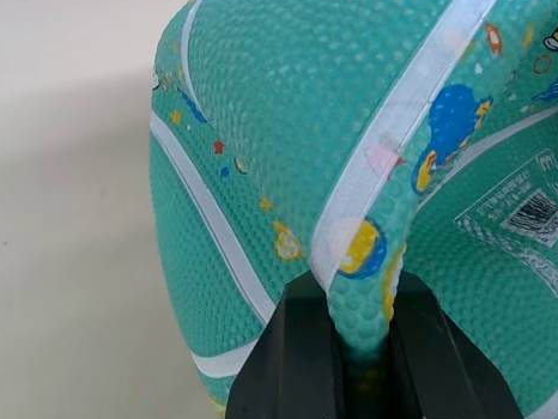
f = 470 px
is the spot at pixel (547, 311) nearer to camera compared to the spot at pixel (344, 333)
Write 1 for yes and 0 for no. 0
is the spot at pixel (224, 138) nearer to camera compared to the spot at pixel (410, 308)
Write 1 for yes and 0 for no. 0
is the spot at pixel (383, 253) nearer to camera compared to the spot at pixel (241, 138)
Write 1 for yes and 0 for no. 1
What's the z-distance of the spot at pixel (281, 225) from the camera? Roughly 10 cm from the viewpoint.
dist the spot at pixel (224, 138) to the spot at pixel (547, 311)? 9 cm
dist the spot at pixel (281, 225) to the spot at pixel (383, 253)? About 4 cm, straight-line.
